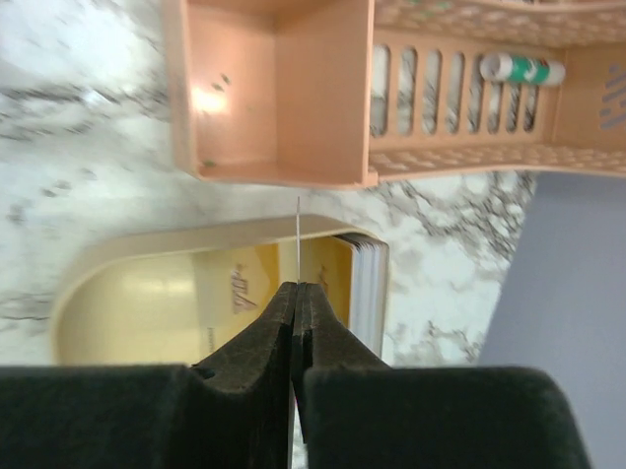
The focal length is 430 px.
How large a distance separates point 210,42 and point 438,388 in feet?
0.75

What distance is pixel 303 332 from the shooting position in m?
0.10

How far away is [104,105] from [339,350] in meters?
0.18

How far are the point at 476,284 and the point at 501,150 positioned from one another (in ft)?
0.44

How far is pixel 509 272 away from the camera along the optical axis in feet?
1.51

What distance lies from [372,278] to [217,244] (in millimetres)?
90

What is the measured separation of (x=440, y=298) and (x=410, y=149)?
141mm

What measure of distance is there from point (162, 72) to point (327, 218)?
126mm

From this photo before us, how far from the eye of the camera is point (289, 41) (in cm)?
22.6

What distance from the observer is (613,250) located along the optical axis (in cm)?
37.9

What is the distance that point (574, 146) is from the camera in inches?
13.93

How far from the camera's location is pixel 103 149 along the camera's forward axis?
213 mm

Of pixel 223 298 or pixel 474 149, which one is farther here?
pixel 474 149

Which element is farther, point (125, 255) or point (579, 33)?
point (579, 33)

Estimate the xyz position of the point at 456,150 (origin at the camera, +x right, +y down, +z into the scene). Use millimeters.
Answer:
(105, -61, 309)

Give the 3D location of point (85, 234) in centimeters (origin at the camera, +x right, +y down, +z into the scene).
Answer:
(-11.6, 0.0, 21.9)

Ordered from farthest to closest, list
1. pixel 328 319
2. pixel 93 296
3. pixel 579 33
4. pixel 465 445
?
pixel 579 33, pixel 93 296, pixel 328 319, pixel 465 445

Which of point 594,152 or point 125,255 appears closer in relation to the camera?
point 125,255

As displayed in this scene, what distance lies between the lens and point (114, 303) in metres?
0.23

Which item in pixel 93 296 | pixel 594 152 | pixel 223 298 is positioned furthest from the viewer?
pixel 594 152

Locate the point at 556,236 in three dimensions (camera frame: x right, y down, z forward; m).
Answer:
(0.245, 0.003, 0.424)

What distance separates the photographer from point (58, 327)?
21.1 cm

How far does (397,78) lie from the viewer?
0.945 feet
